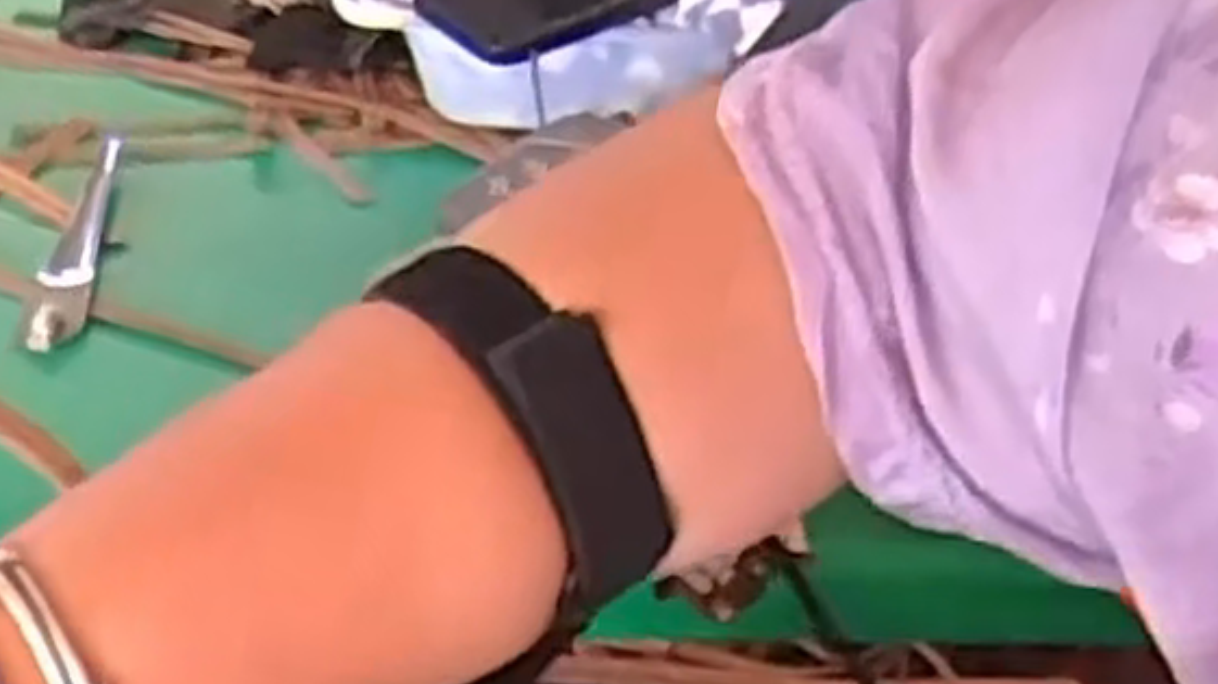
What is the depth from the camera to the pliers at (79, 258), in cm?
75.1
